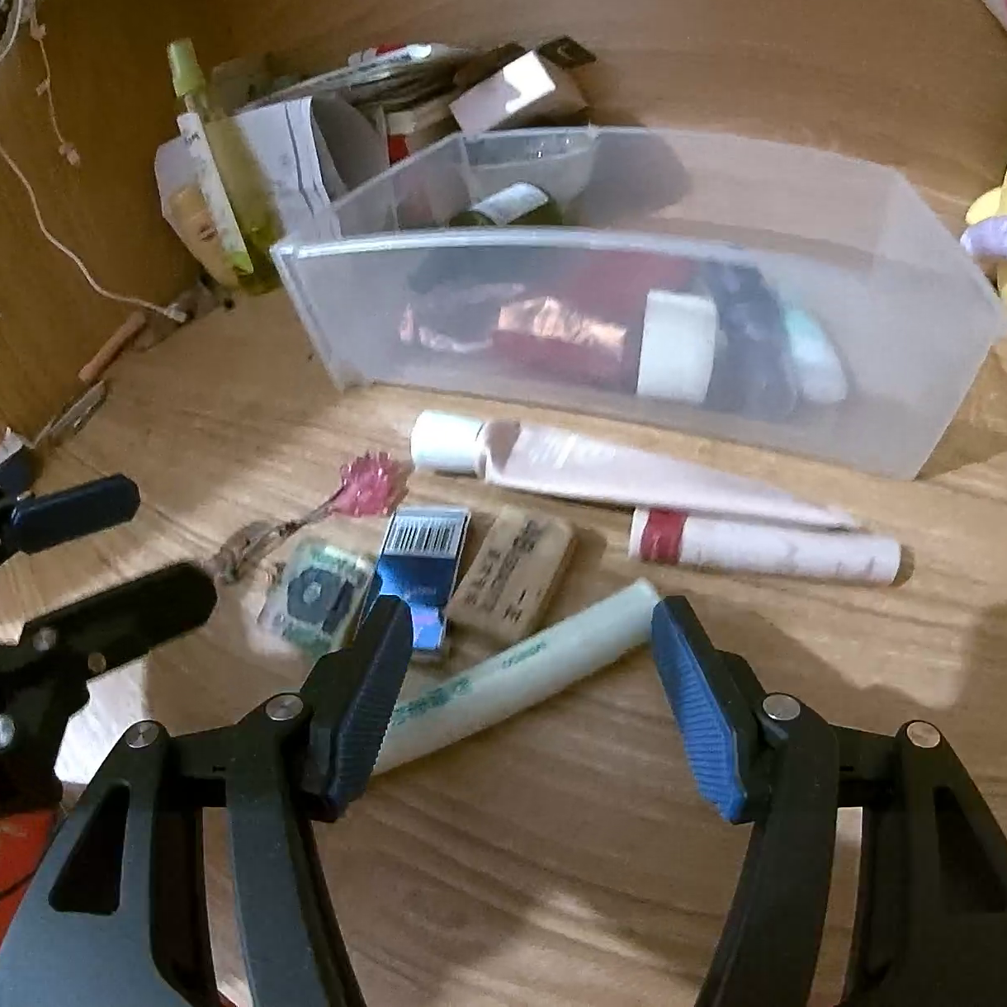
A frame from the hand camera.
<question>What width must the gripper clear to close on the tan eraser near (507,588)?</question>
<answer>0.024 m.</answer>
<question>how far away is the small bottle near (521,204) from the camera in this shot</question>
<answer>0.243 m.</answer>
